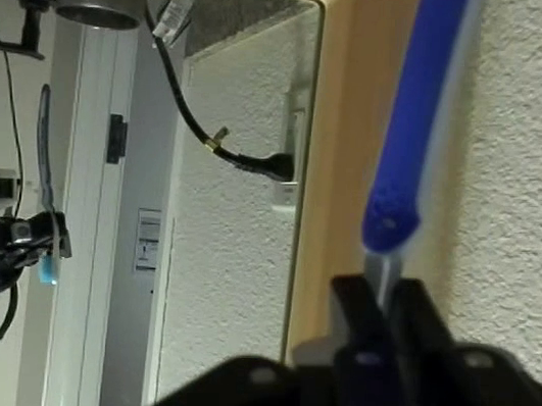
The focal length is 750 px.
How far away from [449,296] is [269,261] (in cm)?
26.6

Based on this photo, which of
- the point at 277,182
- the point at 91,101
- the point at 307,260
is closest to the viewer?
the point at 307,260

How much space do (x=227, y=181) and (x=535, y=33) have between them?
0.450 meters

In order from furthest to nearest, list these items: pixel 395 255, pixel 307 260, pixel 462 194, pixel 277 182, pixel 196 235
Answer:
1. pixel 196 235
2. pixel 277 182
3. pixel 462 194
4. pixel 307 260
5. pixel 395 255

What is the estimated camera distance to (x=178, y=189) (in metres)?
0.972

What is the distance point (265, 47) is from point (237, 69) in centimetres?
7.3

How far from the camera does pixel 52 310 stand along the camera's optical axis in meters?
1.895

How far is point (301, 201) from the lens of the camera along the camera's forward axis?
16.53 inches

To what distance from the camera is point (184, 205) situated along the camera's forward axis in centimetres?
95.0

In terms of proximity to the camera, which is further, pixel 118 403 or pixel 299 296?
pixel 118 403

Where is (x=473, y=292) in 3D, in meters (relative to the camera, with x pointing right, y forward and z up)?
(0.120, 0.446, -0.053)

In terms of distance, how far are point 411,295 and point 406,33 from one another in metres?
0.303

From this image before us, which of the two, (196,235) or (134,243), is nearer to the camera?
(196,235)

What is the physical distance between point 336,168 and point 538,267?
12.0 cm

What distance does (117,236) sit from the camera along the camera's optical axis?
192.8 cm

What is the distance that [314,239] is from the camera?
0.409 metres

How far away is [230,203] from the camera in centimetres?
80.6

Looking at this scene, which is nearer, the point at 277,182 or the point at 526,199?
the point at 526,199

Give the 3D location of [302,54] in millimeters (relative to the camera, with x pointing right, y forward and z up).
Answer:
(28, 673, 131)

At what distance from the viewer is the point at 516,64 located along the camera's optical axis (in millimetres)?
435

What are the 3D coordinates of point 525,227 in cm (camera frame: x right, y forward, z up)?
(13.9, 41.4, -1.4)

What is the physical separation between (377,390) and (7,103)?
197.0cm

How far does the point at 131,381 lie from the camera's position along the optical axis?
1.939 m
